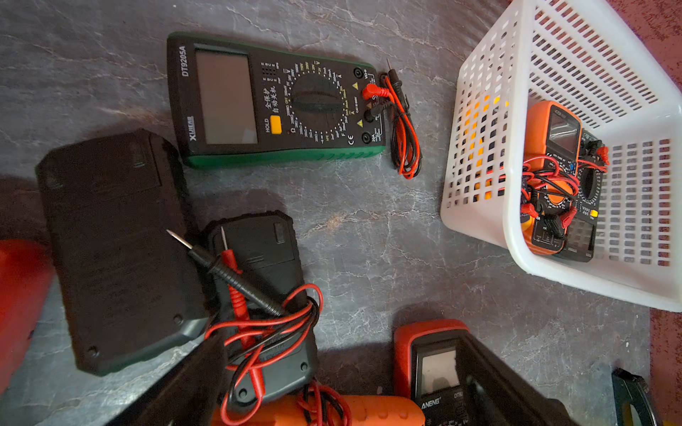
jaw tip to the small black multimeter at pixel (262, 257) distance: 9cm
